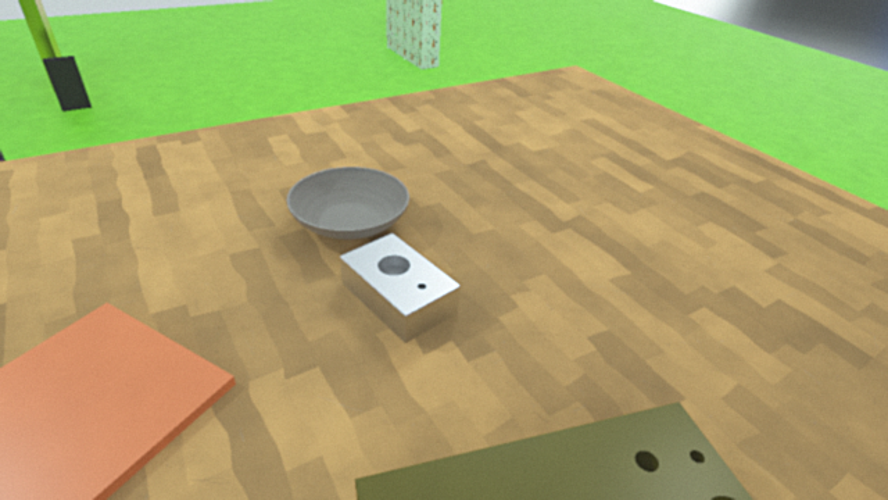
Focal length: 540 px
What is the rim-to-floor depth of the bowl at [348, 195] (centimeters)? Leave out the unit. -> 2.2
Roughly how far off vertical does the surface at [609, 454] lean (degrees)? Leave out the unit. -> 90
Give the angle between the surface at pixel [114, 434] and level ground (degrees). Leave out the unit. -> 0
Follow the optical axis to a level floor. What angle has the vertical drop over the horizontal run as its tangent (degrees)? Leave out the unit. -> 37
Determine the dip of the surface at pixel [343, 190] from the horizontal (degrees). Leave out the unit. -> 38
